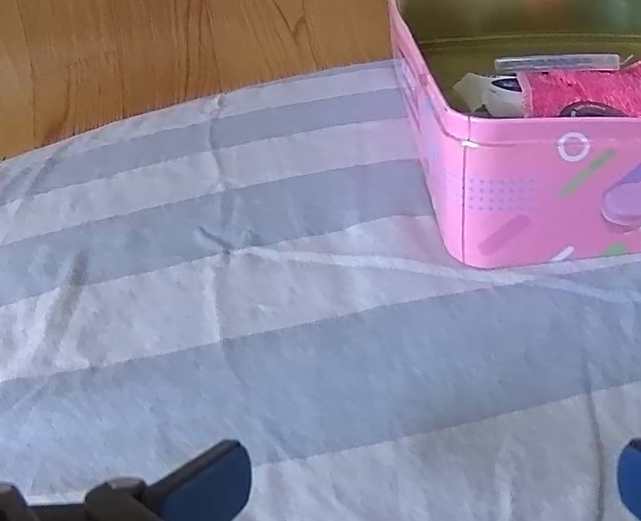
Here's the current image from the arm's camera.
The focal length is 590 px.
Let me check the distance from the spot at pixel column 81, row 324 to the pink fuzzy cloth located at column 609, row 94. 30.9cm.
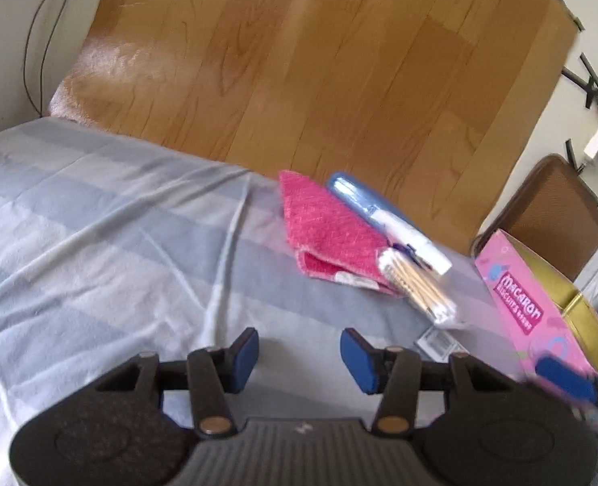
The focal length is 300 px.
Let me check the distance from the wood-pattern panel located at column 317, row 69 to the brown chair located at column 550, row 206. 47.7cm.
